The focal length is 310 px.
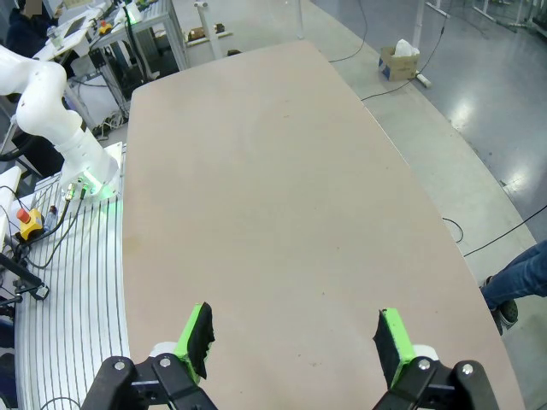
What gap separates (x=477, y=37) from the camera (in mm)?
2578

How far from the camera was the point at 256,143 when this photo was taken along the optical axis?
663 millimetres

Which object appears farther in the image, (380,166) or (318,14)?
(318,14)

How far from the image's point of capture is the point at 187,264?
1.732 feet

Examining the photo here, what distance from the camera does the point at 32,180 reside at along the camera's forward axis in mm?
1943

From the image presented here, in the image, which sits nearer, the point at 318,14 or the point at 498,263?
the point at 498,263

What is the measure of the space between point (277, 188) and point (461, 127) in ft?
6.186

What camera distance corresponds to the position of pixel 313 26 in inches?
112.10

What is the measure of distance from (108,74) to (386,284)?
250.3 cm

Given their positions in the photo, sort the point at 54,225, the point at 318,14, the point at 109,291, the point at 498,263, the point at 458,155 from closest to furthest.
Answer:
the point at 109,291 < the point at 54,225 < the point at 498,263 < the point at 458,155 < the point at 318,14

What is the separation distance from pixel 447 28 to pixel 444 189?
256.4 cm

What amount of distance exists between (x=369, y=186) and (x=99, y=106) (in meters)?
2.518

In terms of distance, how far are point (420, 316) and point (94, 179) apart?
2.938ft

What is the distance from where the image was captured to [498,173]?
62.17 inches

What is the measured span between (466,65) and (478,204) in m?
1.685

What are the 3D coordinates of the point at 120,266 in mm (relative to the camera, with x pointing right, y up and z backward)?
(-391, -129, -702)

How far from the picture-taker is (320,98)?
71.9 cm

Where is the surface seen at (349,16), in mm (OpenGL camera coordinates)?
(869, 2305, -2928)

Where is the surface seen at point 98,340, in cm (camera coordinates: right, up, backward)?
(-41.8, -29.7, -60.4)

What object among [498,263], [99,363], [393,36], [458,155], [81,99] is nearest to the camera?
[99,363]

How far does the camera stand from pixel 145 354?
0.448 meters

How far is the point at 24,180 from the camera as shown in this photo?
1.904 meters
